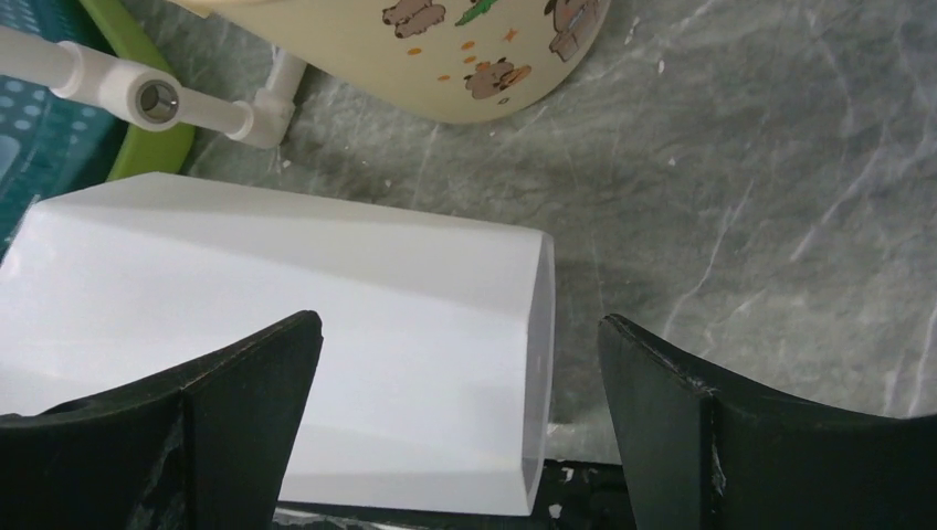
The gripper's remaining advance to be level with the blue perforated basket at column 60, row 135 is 221 mm.
Lining my fingers up with the blue perforated basket takes a sideways move of 310 mm left.
